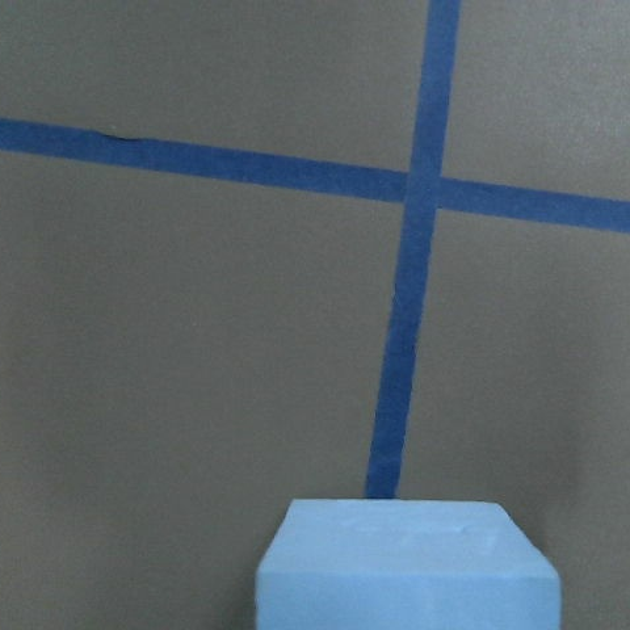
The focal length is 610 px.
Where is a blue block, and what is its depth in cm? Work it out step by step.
Position in the image: (348, 565)
Opposite edges: (260, 565), (550, 565)
Size in pixels = 550 − 260 = 290 px
Real size ≈ 6.0 cm
Depth = focal length × real size ÷ size in pixels = 610 × 6.0 ÷ 290 = 12.6 cm
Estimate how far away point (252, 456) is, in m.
0.18
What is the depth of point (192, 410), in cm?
18.0
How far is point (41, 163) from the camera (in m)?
0.18
